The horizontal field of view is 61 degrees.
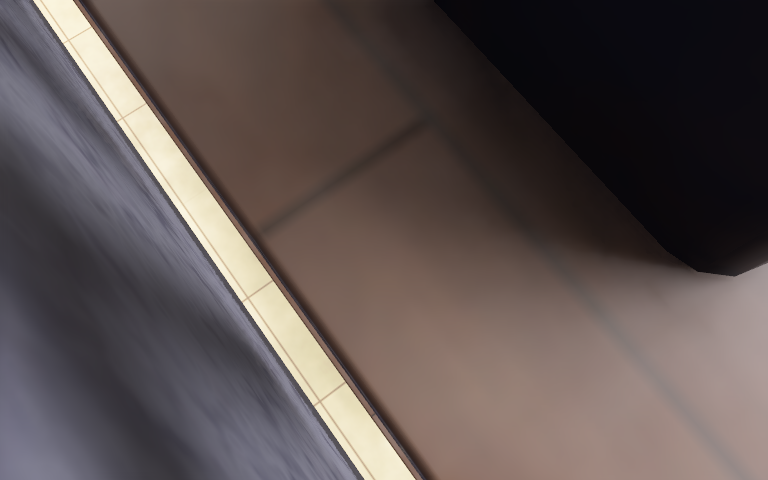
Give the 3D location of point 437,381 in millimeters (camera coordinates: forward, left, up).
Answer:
(106, -9, -23)

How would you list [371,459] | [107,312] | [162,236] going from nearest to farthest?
[107,312], [162,236], [371,459]

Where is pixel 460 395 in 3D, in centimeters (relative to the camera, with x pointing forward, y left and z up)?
(10.5, -1.2, -2.5)

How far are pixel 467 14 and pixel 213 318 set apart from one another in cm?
38.1

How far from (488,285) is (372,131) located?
3.5cm

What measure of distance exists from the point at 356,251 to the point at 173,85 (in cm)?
4.8

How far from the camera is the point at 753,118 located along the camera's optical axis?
3.07 inches

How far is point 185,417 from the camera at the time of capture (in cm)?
21.4

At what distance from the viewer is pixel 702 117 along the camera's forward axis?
85 millimetres

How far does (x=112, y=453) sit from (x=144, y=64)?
0.08 m

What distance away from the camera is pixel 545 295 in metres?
0.11

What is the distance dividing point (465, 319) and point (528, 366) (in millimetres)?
13

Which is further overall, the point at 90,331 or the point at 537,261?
the point at 90,331

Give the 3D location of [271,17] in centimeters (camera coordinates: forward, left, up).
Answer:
(12.8, 2.2, 4.4)

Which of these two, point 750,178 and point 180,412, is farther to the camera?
point 180,412

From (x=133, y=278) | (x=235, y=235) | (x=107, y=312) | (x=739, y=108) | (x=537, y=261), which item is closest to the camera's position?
(x=739, y=108)

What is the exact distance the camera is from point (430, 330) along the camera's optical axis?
108mm

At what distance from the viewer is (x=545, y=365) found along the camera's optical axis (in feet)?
0.35

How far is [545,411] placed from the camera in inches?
4.10

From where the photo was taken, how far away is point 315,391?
4.843 ft

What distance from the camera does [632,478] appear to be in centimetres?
10.1

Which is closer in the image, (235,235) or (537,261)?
(537,261)
